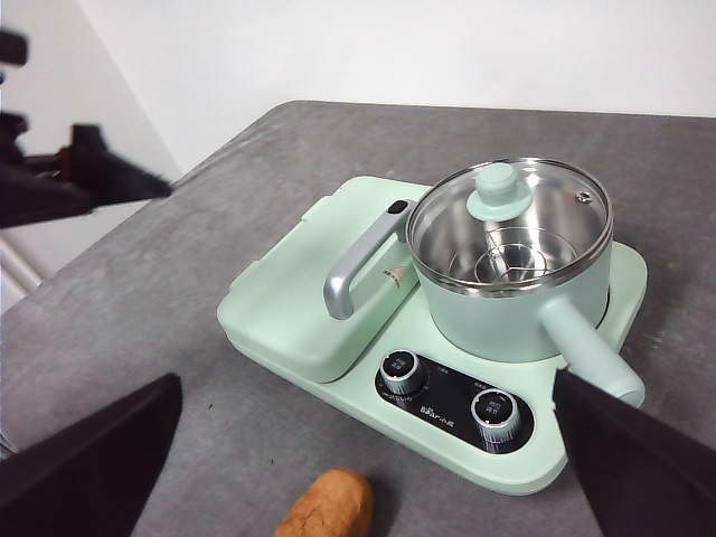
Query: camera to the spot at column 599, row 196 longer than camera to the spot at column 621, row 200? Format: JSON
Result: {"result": false}
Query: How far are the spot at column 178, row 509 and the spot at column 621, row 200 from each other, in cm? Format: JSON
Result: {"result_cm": 56.4}
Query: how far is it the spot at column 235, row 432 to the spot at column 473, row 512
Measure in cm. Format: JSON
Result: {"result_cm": 24.5}
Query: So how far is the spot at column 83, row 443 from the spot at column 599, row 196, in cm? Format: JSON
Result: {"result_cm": 38.2}
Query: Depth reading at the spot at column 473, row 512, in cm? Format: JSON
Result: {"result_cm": 38.7}
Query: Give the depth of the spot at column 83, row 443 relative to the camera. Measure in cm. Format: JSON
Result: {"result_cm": 8.8}
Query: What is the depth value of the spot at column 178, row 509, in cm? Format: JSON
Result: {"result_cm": 46.1}
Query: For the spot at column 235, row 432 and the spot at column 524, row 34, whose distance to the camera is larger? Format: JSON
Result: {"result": "spot at column 524, row 34"}
